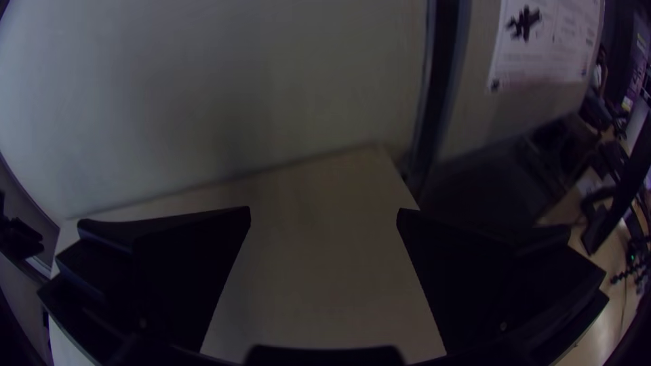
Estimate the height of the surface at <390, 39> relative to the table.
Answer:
9.5 in
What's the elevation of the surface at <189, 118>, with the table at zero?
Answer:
6.8 in
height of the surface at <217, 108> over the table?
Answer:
6.9 in
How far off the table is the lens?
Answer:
14.8 in
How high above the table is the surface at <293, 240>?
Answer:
0.0 in
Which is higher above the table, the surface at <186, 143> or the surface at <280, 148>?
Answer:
the surface at <186, 143>
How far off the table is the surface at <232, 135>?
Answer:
4.0 in
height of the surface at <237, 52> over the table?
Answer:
10.6 in
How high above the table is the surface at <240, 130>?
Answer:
4.4 in
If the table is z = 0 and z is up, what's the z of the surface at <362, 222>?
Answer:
0.0 in
